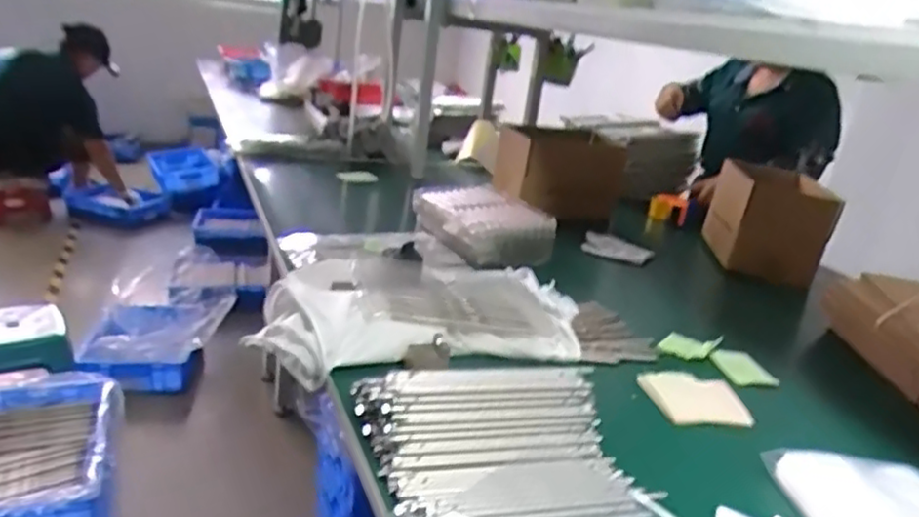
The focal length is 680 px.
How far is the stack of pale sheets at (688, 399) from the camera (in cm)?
89.0
